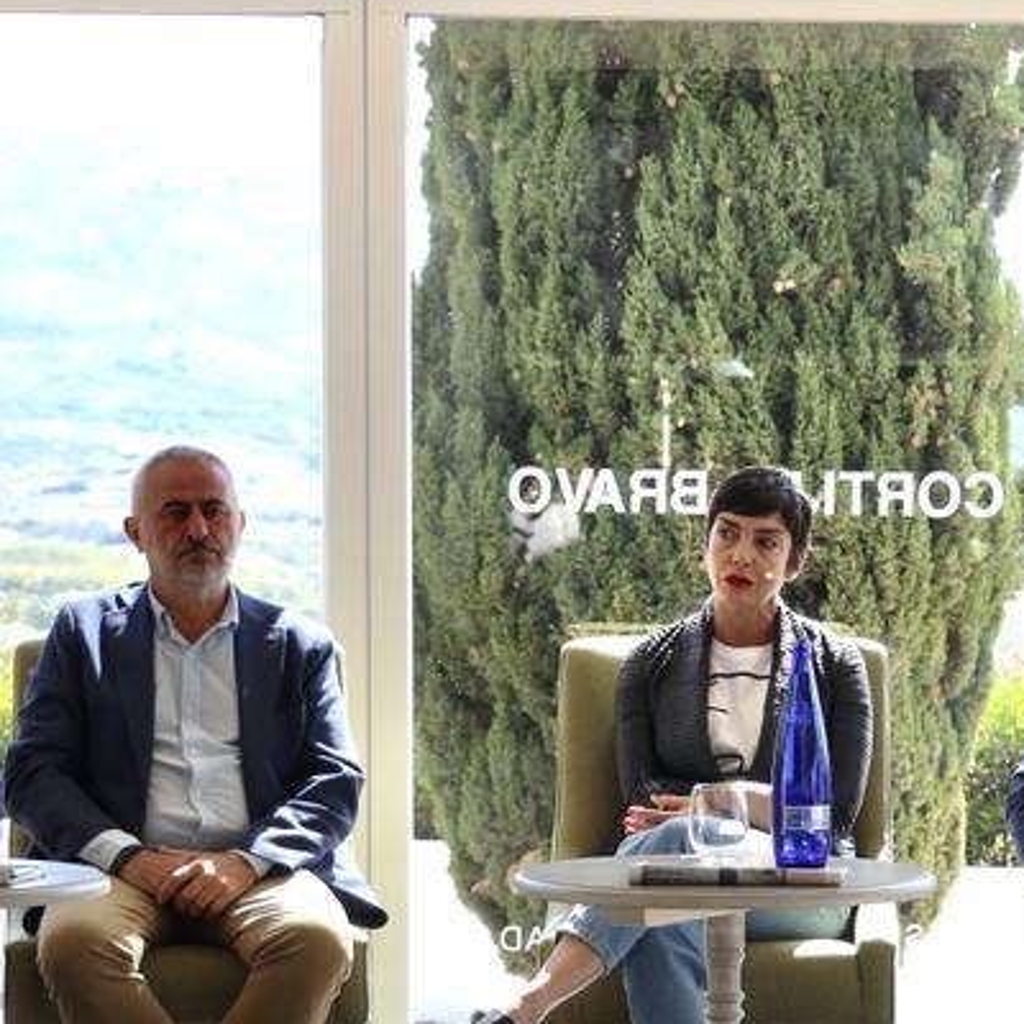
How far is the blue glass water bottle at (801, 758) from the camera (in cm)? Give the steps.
Edge pixels: (802, 619), (801, 871)
True size ≈ 38.4 cm
Size in the image = √((802 − 801)² + (871 − 619)²) = 252 px
Focal length ≈ 3030 px
Distance = focal length × true size ÷ size in the image = 3030 × 38.4 ÷ 252 = 461.7 cm
